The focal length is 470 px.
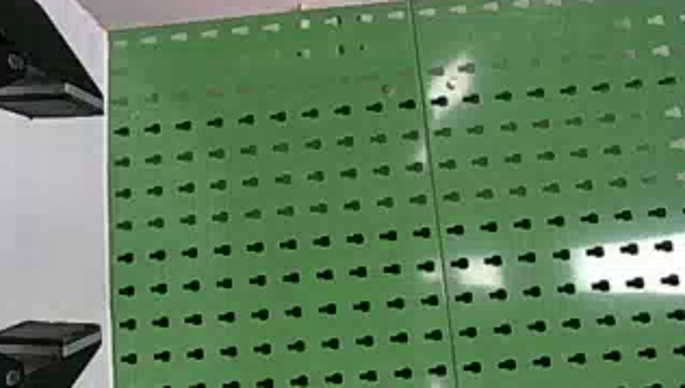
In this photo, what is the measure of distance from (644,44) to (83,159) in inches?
34.16

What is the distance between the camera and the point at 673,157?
2.454 ft

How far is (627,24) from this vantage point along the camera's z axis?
30.95 inches

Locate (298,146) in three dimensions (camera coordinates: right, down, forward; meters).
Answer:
(-0.070, -0.073, 0.724)

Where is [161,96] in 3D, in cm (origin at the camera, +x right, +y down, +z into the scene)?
(-28.9, -15.6, 73.0)

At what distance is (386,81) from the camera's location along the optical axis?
2.461ft

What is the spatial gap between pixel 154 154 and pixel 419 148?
409 millimetres

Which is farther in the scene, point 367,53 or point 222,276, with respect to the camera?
point 367,53

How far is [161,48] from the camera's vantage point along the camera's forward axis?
746 mm

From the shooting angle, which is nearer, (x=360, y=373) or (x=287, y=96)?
(x=360, y=373)

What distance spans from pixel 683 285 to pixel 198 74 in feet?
2.600

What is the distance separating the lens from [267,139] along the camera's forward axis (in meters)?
0.724

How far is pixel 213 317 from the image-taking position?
0.669 metres

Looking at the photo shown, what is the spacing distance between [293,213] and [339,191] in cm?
7.6

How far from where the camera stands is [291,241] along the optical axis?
0.709 metres

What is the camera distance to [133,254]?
682 millimetres

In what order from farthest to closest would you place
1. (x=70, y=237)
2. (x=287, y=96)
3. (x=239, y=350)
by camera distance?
(x=287, y=96), (x=239, y=350), (x=70, y=237)

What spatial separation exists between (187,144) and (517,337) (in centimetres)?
57.0

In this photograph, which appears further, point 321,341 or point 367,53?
point 367,53

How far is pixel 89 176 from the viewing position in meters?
0.648

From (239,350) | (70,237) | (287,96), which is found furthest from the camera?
(287,96)

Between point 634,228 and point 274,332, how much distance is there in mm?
552

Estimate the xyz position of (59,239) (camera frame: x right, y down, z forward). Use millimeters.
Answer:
(-356, 57, 555)
